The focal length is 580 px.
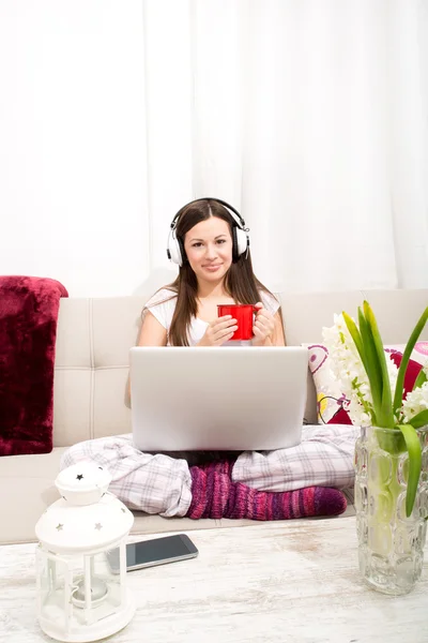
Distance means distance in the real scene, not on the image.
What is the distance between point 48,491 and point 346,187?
160cm

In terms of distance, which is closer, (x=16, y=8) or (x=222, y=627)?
(x=222, y=627)

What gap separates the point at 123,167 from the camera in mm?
2141

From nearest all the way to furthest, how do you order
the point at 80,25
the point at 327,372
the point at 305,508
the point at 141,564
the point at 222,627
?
the point at 222,627
the point at 141,564
the point at 305,508
the point at 327,372
the point at 80,25

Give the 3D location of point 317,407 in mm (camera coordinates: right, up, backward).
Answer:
(321, -268, -1791)

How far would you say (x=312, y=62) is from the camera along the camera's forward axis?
7.26 feet

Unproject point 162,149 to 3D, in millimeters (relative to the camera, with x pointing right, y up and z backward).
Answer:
(-192, 636, -2133)

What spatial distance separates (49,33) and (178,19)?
46cm

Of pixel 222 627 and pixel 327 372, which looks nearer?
pixel 222 627

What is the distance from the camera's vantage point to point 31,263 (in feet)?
6.91

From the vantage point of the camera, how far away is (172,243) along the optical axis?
6.03 ft

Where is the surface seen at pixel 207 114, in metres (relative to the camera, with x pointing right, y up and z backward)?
(-0.03, 0.77, -2.14)

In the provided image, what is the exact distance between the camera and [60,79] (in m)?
2.09

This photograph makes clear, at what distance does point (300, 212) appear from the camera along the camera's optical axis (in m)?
2.24

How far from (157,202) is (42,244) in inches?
17.8

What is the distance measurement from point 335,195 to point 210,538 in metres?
1.67

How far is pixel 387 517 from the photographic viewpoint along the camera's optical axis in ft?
2.57

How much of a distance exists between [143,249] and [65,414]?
2.36 feet

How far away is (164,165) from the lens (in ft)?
7.02

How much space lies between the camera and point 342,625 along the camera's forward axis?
2.31ft

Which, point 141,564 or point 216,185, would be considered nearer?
point 141,564

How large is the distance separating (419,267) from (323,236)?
43cm

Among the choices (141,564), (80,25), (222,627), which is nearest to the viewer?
(222,627)
